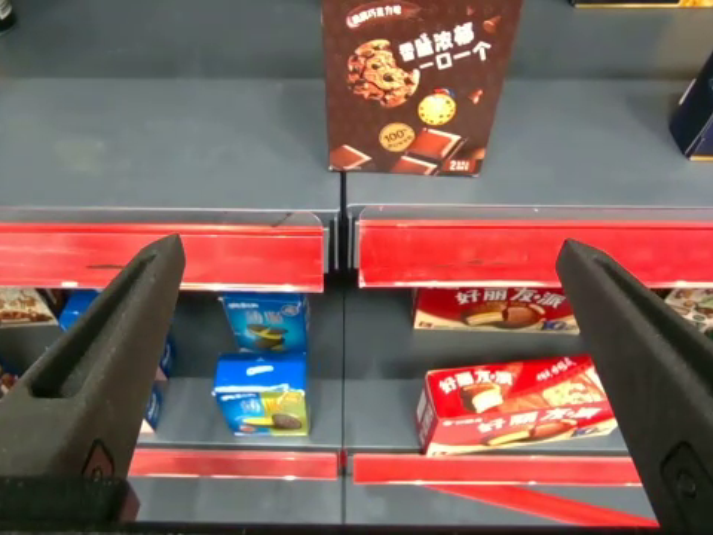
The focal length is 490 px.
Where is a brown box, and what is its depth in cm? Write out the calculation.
Position in the image: (416, 52)
Opposite edges: (327, 87), (501, 87)
Apparent size = 501 − 327 = 174 px
Physical size ≈ 9.1 cm
Depth = focal length × physical size ÷ apparent size = 490 × 9.1 ÷ 174 = 25.6 cm
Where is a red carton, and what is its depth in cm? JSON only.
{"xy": [495, 406], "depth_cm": 50.1}
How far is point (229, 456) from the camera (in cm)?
57.2
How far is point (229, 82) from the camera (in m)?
0.366
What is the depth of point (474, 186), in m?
0.290
